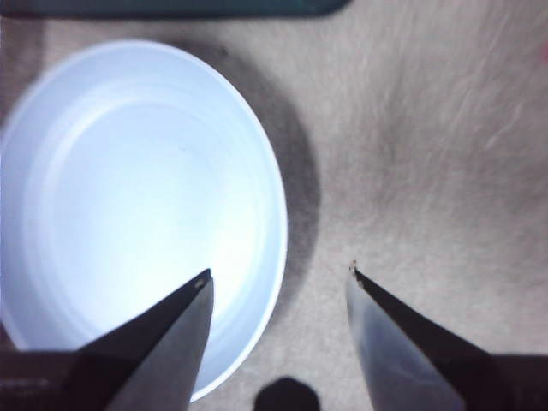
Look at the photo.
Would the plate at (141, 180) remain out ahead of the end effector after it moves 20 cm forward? no
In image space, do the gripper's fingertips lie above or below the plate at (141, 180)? In the frame, the gripper's fingertips are below the plate at (141, 180).
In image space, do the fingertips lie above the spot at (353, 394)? Yes.
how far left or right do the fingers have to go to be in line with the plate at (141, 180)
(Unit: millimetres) 85 mm to the left to line up with the plate at (141, 180).
